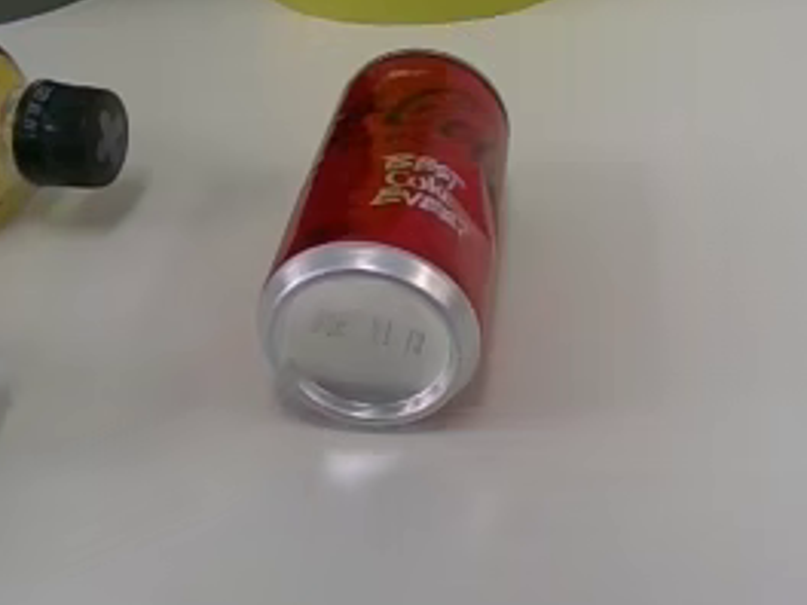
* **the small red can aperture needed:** 5 cm
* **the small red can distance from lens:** 26 cm
